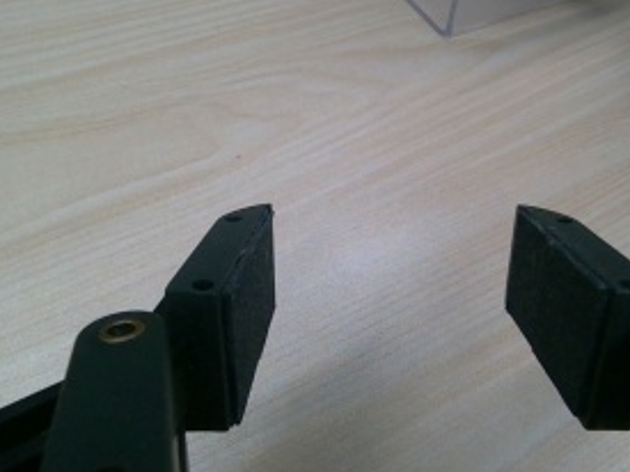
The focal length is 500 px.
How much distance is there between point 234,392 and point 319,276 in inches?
2.68

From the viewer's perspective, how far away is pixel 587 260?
0.079 m

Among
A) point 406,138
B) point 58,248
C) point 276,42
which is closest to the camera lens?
point 58,248

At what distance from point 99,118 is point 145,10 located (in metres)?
0.062

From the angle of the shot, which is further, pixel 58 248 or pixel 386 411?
pixel 58 248

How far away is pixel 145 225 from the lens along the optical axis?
0.511 feet

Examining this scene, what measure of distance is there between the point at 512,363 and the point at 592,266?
6.3cm

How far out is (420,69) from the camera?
0.196 metres

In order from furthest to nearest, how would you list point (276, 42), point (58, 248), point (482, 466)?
point (276, 42), point (58, 248), point (482, 466)

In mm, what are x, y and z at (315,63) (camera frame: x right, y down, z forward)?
(1, -68, 197)

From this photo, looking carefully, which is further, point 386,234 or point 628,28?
point 628,28

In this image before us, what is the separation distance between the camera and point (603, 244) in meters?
0.084

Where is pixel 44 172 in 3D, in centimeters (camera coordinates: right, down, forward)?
(-8.5, -2.0, 16.7)

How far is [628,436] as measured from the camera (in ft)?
0.395

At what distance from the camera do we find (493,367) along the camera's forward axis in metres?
0.131

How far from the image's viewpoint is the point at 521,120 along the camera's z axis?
7.16 inches

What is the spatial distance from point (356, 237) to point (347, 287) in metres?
0.018

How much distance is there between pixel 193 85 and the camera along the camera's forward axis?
18.9 cm

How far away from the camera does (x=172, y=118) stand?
0.591 ft

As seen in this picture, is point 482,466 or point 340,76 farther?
point 340,76

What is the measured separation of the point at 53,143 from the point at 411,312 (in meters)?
0.130

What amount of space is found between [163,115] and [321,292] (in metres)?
0.088

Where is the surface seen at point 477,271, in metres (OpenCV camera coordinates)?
(0.050, 0.011, 0.147)
